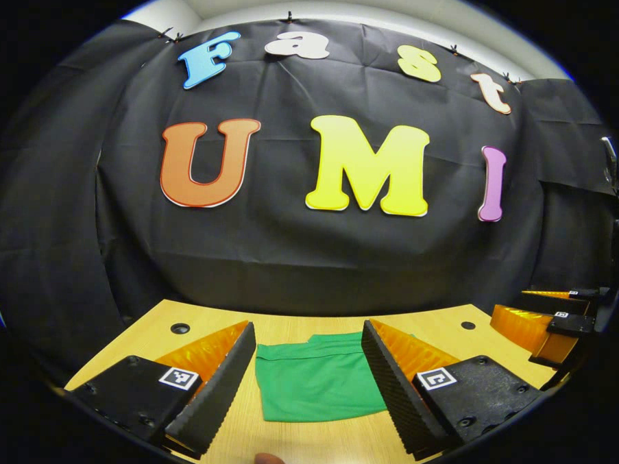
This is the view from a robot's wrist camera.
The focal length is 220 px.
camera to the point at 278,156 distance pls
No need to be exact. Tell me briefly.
Approximately 55 centimeters.
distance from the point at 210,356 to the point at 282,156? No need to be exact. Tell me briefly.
Close to 55 centimeters.
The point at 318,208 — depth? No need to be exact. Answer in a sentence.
It's 55 centimeters away.
